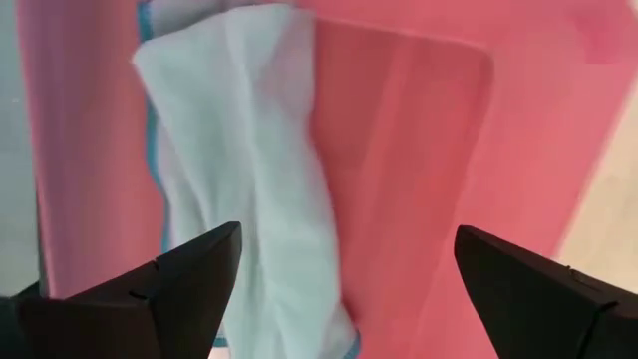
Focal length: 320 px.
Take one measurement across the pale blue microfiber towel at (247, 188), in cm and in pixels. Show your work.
Physical size ≈ 8.5 cm
Edges: (168, 199), (322, 178)
Apparent size = √((322 - 168)² + (199 - 178)²) = 155 px
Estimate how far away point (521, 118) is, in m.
0.163
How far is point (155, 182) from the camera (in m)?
0.179
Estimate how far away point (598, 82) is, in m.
0.155
